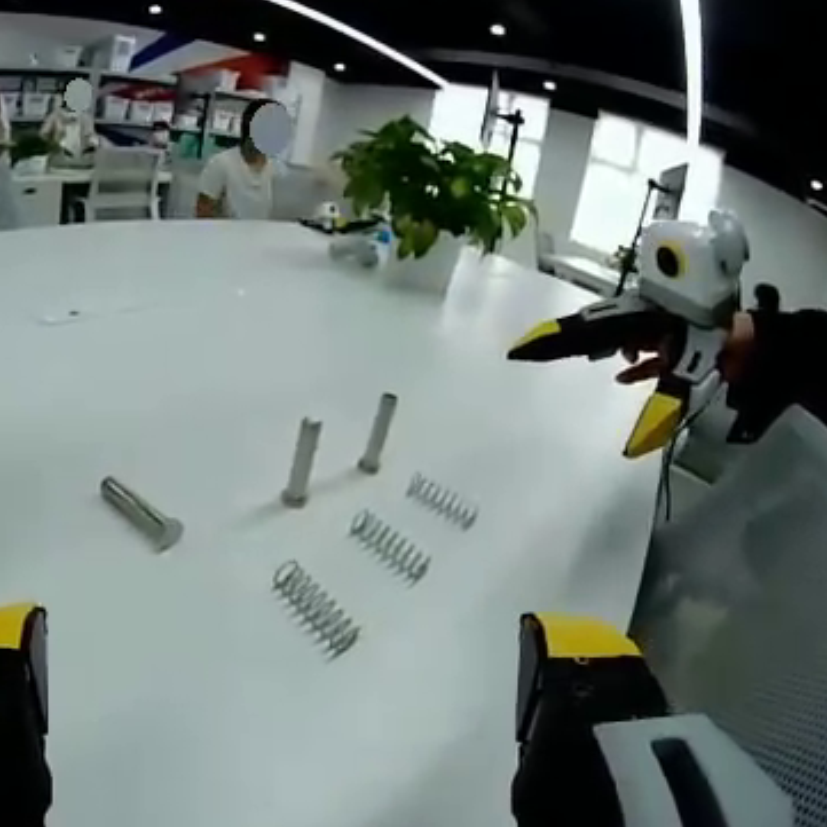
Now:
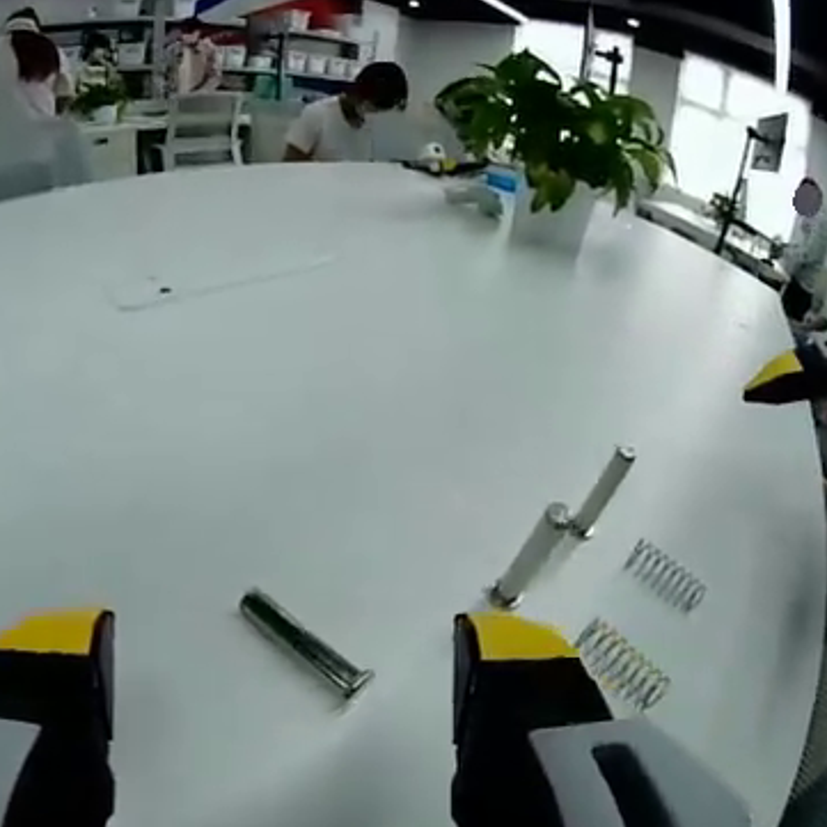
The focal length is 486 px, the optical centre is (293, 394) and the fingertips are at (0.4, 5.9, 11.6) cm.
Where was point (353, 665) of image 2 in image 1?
[170, 517]
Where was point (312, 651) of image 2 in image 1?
[146, 511]
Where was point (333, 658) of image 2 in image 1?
[158, 514]
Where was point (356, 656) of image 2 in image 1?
[177, 521]
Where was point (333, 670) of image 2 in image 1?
[158, 521]
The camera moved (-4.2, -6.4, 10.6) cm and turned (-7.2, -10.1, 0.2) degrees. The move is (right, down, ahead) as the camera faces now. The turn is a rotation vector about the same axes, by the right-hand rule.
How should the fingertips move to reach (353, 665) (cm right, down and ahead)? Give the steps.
Same point in image 1: (170, 517)
Lens distortion: too large to triangulate
Depth by eye: about 15.7 cm
Right of the camera: about 2.2 cm
Down from the camera: about 9.9 cm
From the fingertips = (right, down, depth) - fingertips = (2.2, 9.9, 15.7) - (0.4, 5.9, 11.6) = (1.8, 4.0, 4.1) cm
Between the fingers? no
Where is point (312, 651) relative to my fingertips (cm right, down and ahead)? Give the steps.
Same point in image 1: (146, 511)
Lens distortion: too large to triangulate
Depth by eye: about 16.0 cm
Right of the camera: about 0.7 cm
Down from the camera: about 9.4 cm
From the fingertips = (right, down, depth) - fingertips = (0.7, 9.4, 16.0) - (0.4, 5.9, 11.6) = (0.3, 3.5, 4.4) cm
Between the fingers? no
